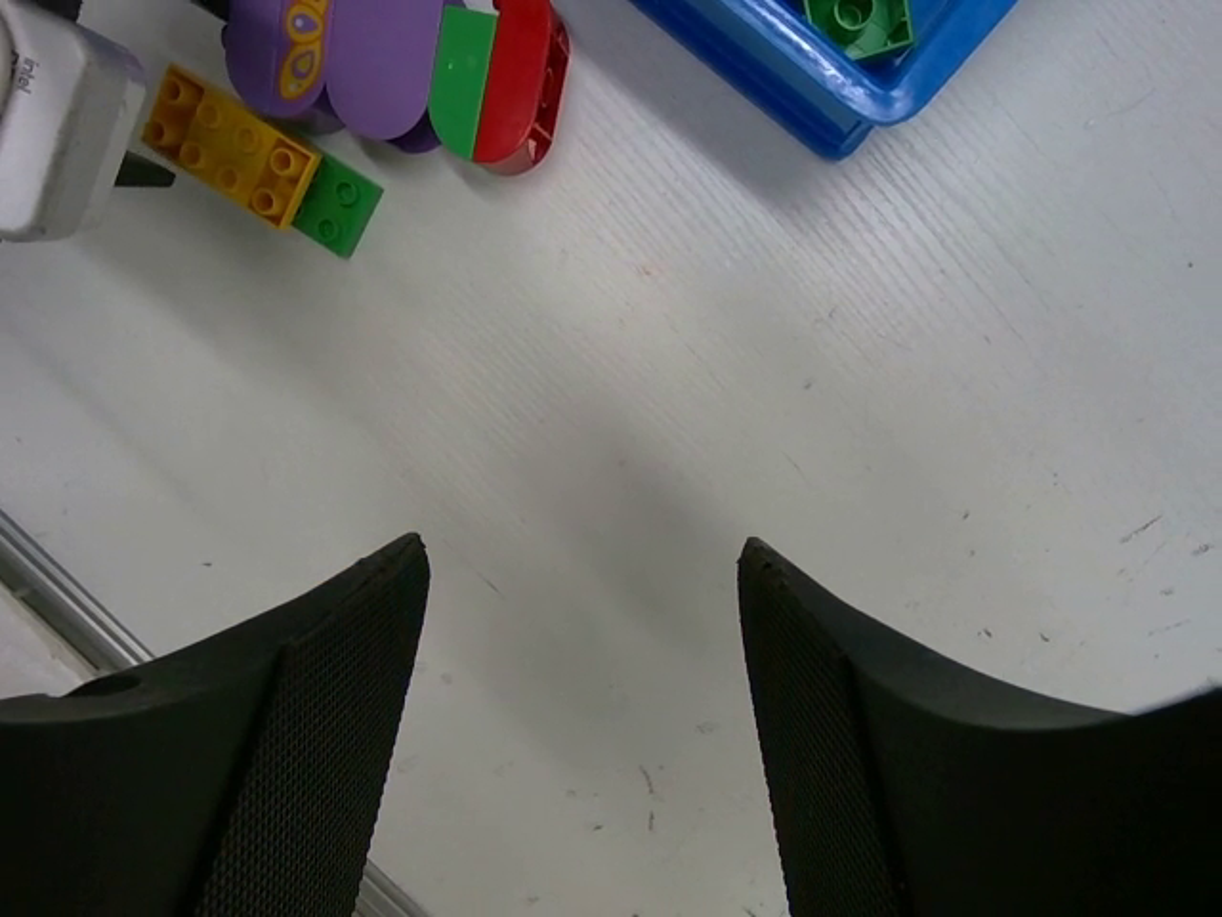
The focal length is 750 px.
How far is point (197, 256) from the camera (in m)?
0.315
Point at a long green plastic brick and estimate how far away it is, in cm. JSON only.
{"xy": [863, 42], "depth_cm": 25.2}
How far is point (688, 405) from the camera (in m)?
0.302
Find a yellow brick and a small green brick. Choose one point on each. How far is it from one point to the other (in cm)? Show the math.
Yellow brick: pixel (201, 128), depth: about 27.4 cm
Small green brick: pixel (340, 199), depth: about 29.2 cm
Gap in the image plane: about 5.0 cm
Depth gap = 29.2 - 27.4 = 1.8 cm
Distance = sqrt(gap in the image plane^2 + depth gap^2) = sqrt(5.0^2 + 1.8^2) = 5.3 cm
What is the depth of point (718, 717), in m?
0.332
